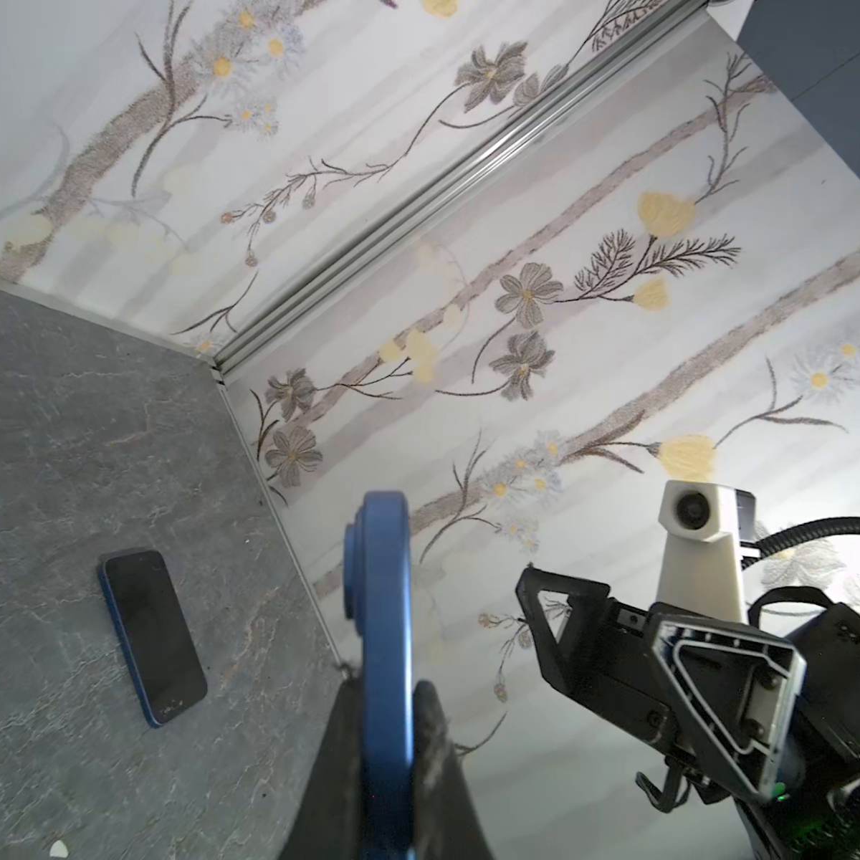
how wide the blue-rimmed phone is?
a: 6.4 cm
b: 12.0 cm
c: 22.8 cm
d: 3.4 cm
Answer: a: 6.4 cm
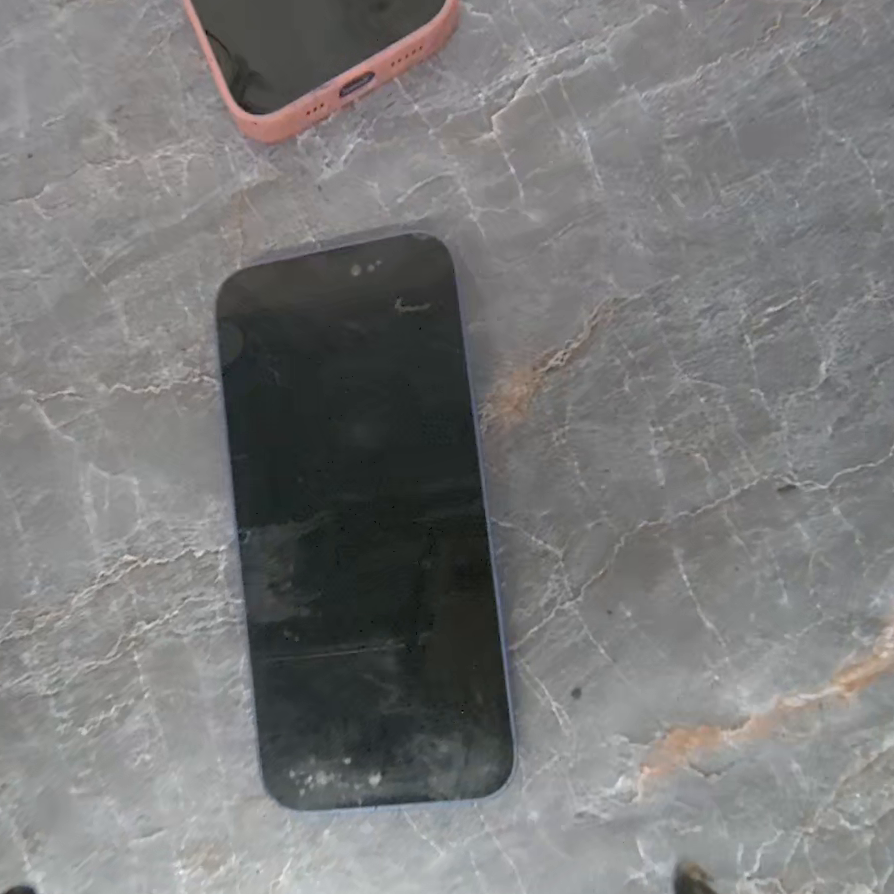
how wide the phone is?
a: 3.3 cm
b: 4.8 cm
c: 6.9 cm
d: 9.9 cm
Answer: c: 6.9 cm
